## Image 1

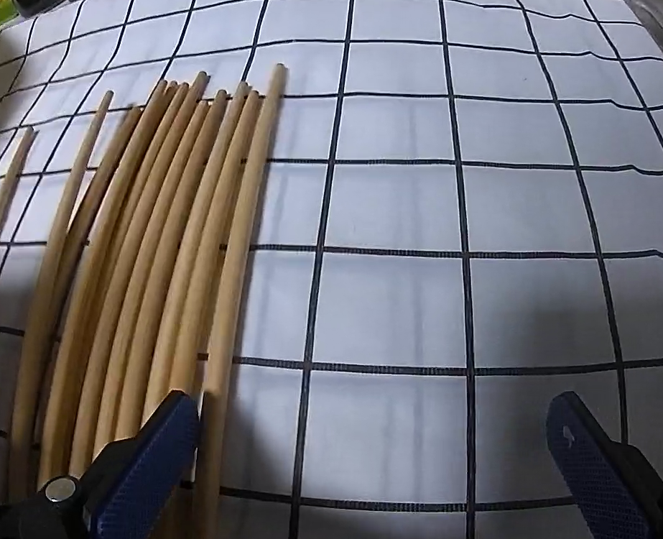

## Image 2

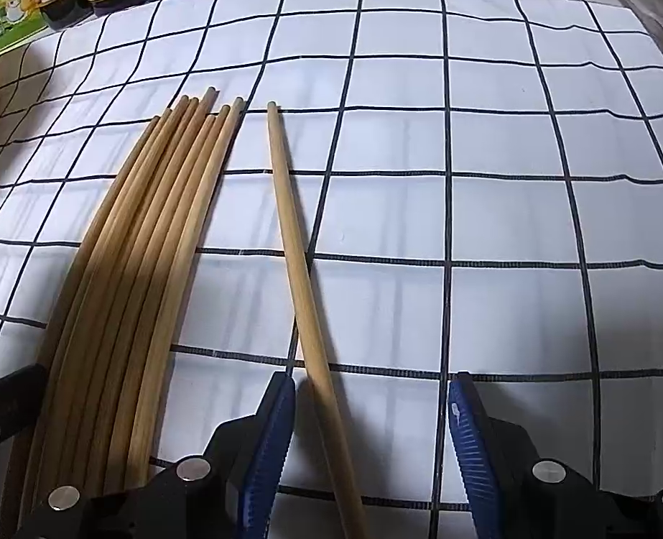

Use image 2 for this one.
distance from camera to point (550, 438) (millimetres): 106
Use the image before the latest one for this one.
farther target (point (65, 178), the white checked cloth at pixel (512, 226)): point (65, 178)
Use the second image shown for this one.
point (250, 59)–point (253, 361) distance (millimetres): 165
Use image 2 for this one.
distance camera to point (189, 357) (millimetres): 139
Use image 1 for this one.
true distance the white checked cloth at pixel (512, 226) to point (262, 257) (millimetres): 83
